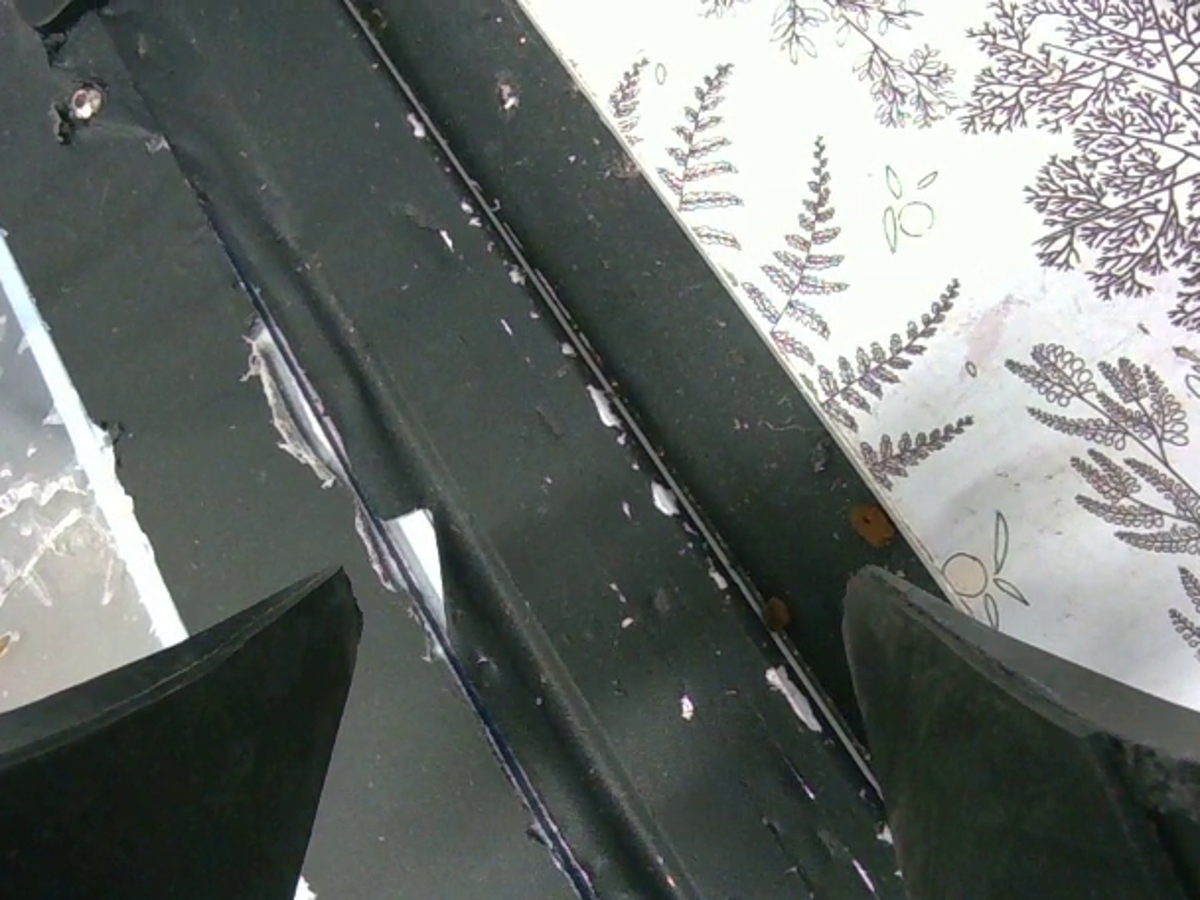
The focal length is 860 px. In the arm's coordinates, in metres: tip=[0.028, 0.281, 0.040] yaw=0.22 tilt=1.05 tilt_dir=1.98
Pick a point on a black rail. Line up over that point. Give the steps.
Black rail: at (547, 452)
Where the gripper would land: (650, 591)
Offset right in the image: about -0.023 m
Offset up in the image: about 0.032 m
Image right, in the arm's axes = (cos(yaw), sin(yaw)) = (cos(0.22), sin(0.22)) = (0.976, 0.218)
Image up, in the arm's axes = (-sin(yaw), cos(yaw)) = (-0.218, 0.976)
Move = offset right * image right + offset up * image up = -0.023 * (0.976, 0.218) + 0.032 * (-0.218, 0.976) = (-0.029, 0.026) m
Goal = tip + move = (0.028, 0.281) + (-0.029, 0.026) = (-0.001, 0.307) m
Distance to move = sqrt((-0.029)^2 + 0.026^2) = 0.039 m
Lined up to begin with (within 0.02 m)? 0.039 >= 0.02, so no
